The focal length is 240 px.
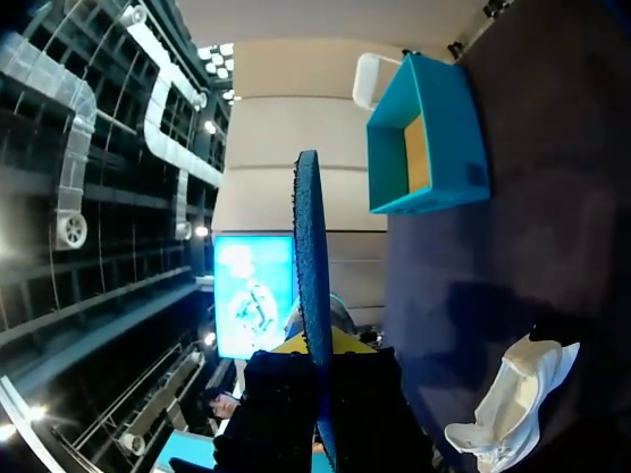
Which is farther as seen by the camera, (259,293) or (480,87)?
(259,293)

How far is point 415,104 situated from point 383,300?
1967mm

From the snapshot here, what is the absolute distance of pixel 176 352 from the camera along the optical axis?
440.7 centimetres

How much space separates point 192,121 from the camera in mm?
4878

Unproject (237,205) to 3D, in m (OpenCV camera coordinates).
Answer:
(-0.680, -0.269, 2.007)

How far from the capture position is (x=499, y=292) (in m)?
0.323

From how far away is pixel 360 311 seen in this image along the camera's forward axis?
7.327 ft

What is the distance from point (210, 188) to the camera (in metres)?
5.802

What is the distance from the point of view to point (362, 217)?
6.716 feet

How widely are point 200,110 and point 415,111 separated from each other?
6084 millimetres

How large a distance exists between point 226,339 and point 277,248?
35.04 inches

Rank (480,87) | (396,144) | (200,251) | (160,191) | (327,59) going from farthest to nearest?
1. (200,251)
2. (160,191)
3. (327,59)
4. (396,144)
5. (480,87)

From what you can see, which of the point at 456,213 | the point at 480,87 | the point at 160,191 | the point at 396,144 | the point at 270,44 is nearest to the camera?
the point at 480,87

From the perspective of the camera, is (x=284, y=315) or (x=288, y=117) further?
(x=288, y=117)

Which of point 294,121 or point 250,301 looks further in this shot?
point 294,121

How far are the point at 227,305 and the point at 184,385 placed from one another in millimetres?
4498

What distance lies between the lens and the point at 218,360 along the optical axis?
5589 mm

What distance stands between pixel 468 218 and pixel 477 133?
0.588ft

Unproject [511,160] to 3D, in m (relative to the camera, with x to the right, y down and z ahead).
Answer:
(0.328, -0.131, 0.288)

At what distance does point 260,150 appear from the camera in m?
2.170

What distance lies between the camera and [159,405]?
10.410 ft

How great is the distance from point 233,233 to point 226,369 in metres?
5.300

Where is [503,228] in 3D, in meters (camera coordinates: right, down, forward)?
(0.326, -0.015, 0.323)
